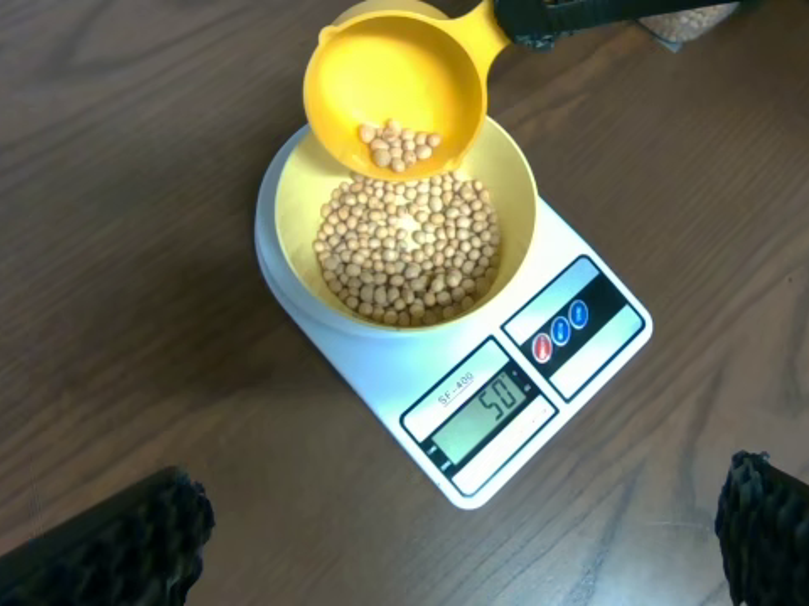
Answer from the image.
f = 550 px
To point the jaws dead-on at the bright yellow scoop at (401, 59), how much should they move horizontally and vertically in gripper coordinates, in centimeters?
left 2.2cm, up 6.5cm
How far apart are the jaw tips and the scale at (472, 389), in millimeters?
about 195mm
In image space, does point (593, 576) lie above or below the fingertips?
below
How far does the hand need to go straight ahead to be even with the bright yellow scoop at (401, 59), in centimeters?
about 13.9cm
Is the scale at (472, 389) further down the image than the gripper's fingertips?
no
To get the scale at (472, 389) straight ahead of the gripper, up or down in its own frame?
down
